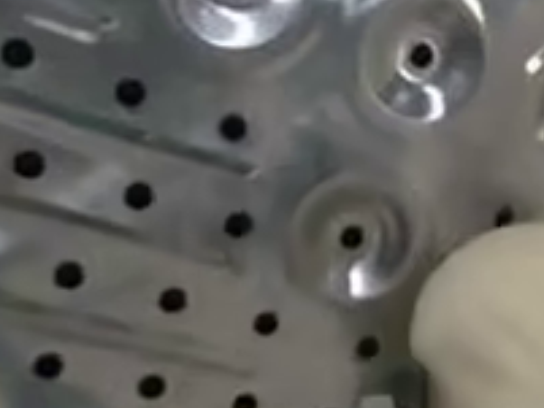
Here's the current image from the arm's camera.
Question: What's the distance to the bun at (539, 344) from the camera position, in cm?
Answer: Around 22.2 cm.

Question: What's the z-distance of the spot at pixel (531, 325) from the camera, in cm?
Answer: Around 22.4 cm.

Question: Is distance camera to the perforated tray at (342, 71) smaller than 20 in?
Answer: Yes.

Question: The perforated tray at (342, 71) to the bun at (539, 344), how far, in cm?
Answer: Around 8.7 cm.

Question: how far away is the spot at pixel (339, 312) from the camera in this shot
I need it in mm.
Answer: Around 245 mm.

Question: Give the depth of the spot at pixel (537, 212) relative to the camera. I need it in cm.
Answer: Around 24.9 cm.

